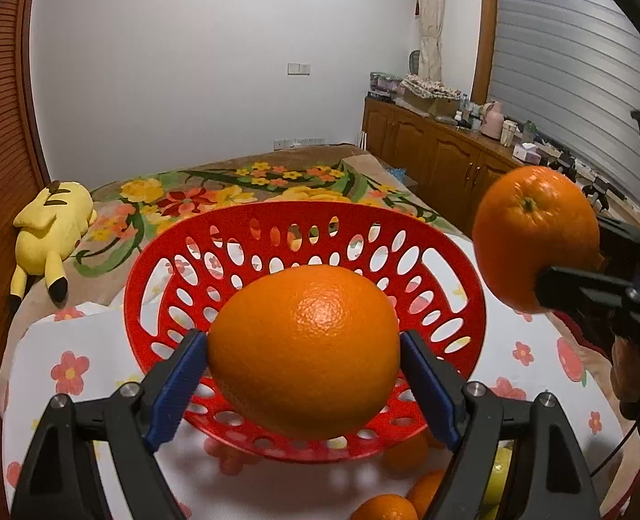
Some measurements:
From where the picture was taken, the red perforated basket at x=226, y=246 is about 24.9 cm away.
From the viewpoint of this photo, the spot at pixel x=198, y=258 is 22.8 cm away.
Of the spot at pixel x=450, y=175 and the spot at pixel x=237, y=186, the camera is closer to the spot at pixel x=237, y=186.
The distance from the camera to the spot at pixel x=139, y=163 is 157.6 cm.
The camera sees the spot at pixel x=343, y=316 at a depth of 9.1 cm.
